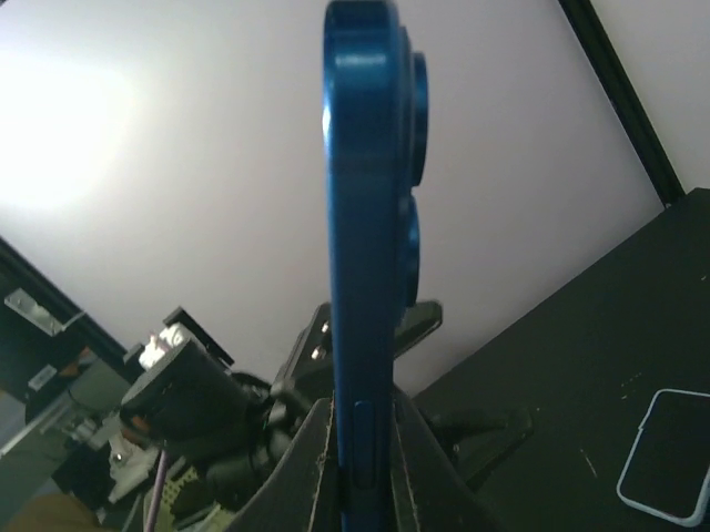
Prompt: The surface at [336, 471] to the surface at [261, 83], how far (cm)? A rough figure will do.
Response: Approximately 75 cm.

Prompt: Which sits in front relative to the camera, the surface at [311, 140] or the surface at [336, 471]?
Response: The surface at [336, 471].

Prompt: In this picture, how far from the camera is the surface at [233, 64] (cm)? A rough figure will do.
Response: Approximately 71 cm.

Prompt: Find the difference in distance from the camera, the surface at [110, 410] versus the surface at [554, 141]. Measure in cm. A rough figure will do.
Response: Approximately 12 cm.

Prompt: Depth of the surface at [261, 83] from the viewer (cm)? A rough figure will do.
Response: Approximately 72 cm.

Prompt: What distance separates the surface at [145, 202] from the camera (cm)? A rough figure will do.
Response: Approximately 76 cm.

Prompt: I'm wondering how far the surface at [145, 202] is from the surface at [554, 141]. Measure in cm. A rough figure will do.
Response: Approximately 74 cm.

